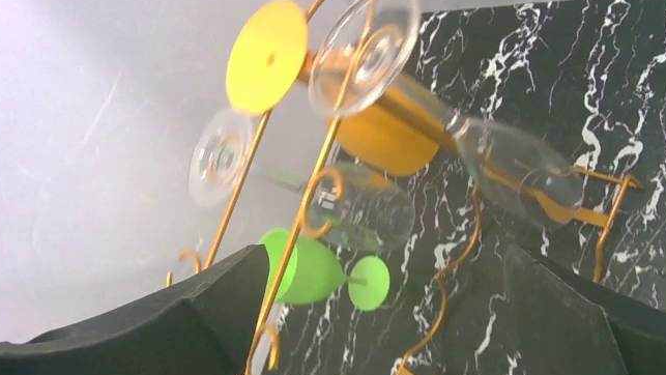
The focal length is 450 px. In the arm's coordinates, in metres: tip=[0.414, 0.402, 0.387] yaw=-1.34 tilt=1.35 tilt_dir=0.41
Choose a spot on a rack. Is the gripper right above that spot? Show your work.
Rack: at (395, 104)
Spot straight below the gripper: (636, 336)
Offset right in the picture ≈ -0.057 m
Offset up in the picture ≈ 0.132 m
Picture right, in the arm's axes = (cos(yaw), sin(yaw)) = (cos(-1.34), sin(-1.34)) = (0.229, -0.973)
Picture up, in the arm's axes = (-sin(yaw), cos(yaw)) = (0.973, 0.229)
Move = offset right × picture right + offset up × picture up = -0.057 × (0.229, -0.973) + 0.132 × (0.973, 0.229) = (0.115, 0.086) m
Target = tip + move = (0.414, 0.402) + (0.115, 0.086) = (0.529, 0.488) m
Distance to move = √(0.115² + 0.086²) = 0.144 m
Lined up (within 0.02 m)? 0.144 ≥ 0.02, so no
